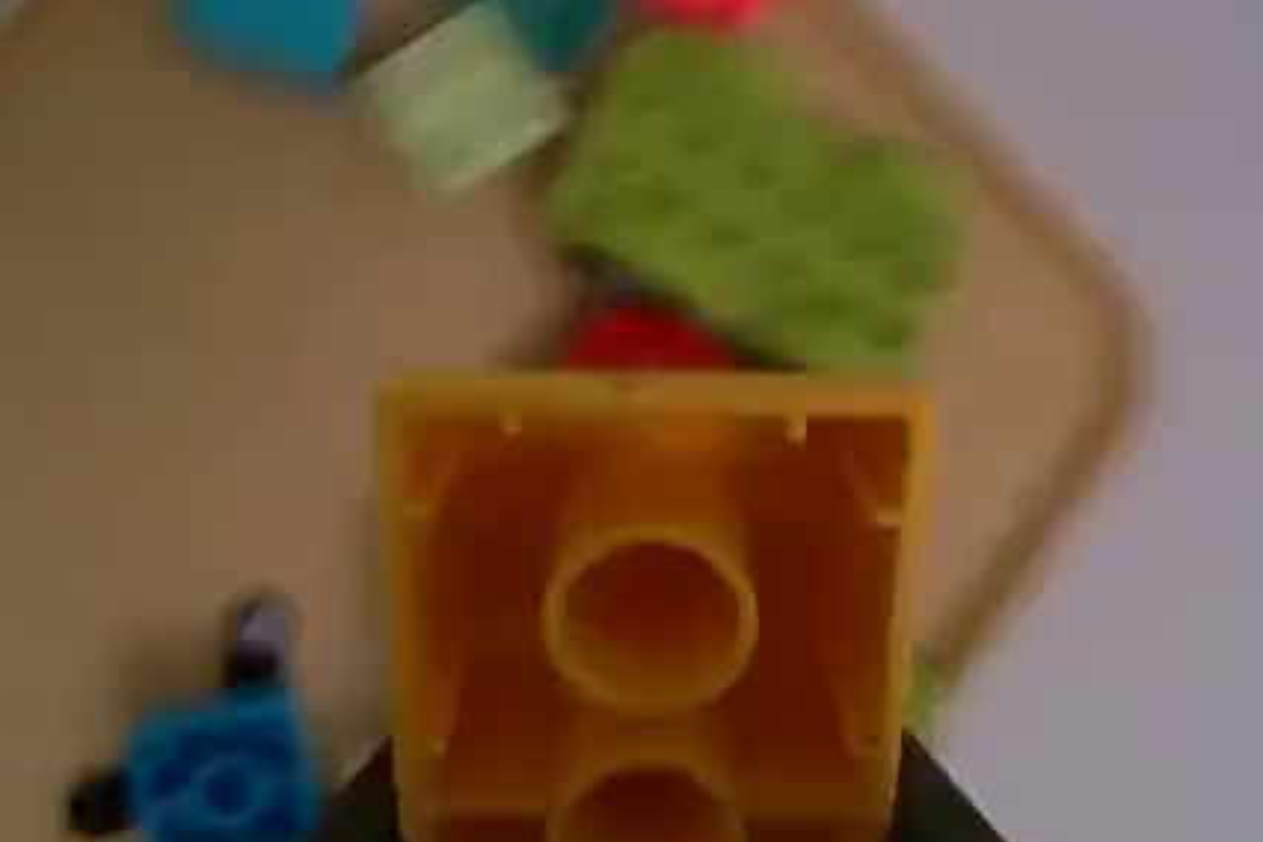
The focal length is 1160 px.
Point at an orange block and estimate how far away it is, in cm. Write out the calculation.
Position in the image: (653, 624)
Endpoints: (395, 720), (902, 720)
Apparent size = 902 - 395 = 507 px
Physical size: about 3.3 cm
Distance from the camera = focal length * physical size / apparent size = 1160 * 3.3 / 507 = 7.6 cm
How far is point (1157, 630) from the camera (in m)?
0.32
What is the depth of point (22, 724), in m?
0.23
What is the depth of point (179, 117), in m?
0.24
